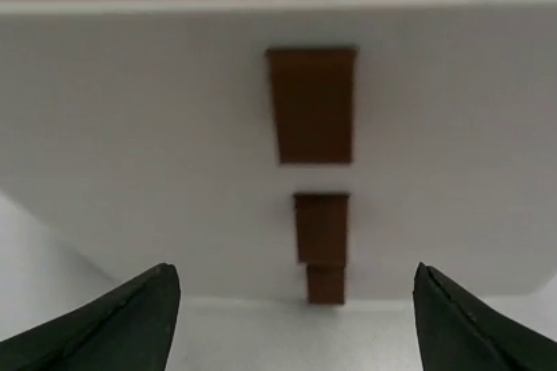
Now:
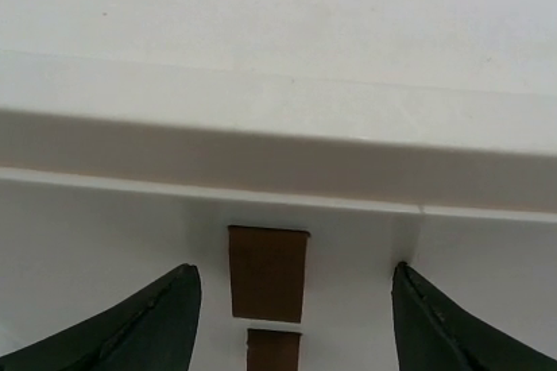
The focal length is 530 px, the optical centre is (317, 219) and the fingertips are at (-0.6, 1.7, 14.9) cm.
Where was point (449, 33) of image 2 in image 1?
out of view
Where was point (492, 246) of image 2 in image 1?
out of view
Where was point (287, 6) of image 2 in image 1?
out of view
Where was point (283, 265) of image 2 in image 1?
[331, 98]
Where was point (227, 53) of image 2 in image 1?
out of view
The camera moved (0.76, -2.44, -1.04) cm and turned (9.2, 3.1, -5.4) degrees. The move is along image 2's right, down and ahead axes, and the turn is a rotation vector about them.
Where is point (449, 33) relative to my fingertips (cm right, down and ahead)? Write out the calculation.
Match in image 1: out of view, so can't triangulate
Depth ≈ 14.0 cm
Right of the camera = (x - centre x) * depth / focal length = (449 - 317) * 14.0 / 530 = 3.5 cm
Down from the camera = (y - centre y) * depth / focal length = (33 - 219) * 14.0 / 530 = -4.9 cm
Offset = (right, down, depth) - fingertips = (3.5, -4.9, 14.0) - (-0.6, 1.7, 14.9) = (4.1, -6.6, -0.9) cm
Would closing now pinch that exact spot? no
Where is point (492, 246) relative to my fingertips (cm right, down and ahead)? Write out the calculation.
Match in image 1: out of view, so can't triangulate
Depth ≈ 13.3 cm
Right of the camera = (x - centre x) * depth / focal length = (492 - 317) * 13.3 / 530 = 4.4 cm
Down from the camera = (y - centre y) * depth / focal length = (246 - 219) * 13.3 / 530 = 0.7 cm
Offset = (right, down, depth) - fingertips = (4.4, 0.7, 13.3) - (-0.6, 1.7, 14.9) = (5.0, -1.0, -1.6) cm
Would closing now pinch that exact spot? no
